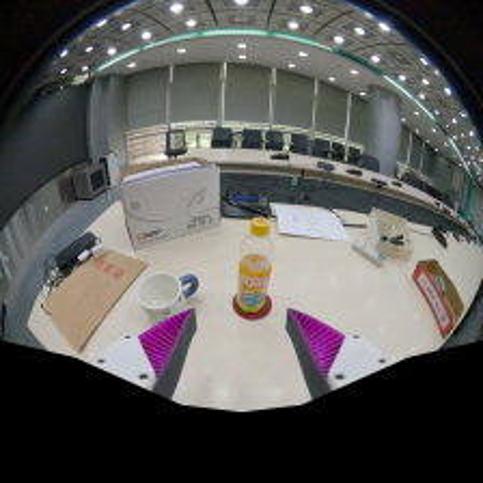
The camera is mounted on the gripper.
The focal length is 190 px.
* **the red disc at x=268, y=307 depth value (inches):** 16.0
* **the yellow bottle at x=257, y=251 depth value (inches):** 11.5
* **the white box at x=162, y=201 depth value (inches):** 20.0
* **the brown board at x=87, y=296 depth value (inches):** 14.2
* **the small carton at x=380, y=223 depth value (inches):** 24.7
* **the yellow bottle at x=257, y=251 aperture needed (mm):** 51
